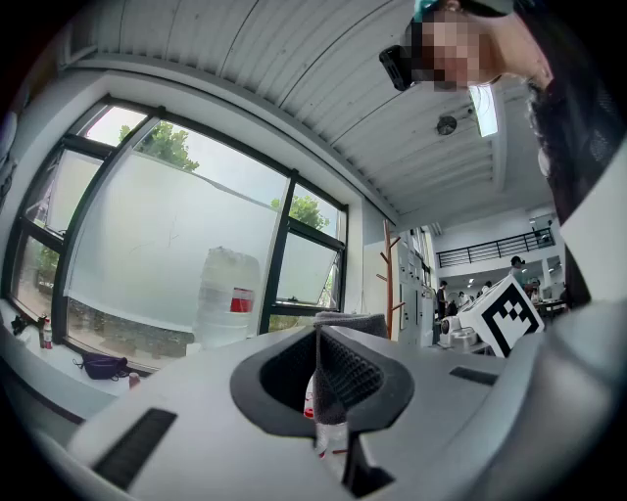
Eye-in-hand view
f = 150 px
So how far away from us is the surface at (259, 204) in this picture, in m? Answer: 1.3 meters.
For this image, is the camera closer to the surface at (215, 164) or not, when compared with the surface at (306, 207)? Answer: Yes.
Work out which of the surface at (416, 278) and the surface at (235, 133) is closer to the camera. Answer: The surface at (235, 133).
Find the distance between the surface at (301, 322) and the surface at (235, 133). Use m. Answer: 2.1 meters.
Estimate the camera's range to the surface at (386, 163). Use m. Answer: 1.6 meters.
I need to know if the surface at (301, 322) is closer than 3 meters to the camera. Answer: Yes.
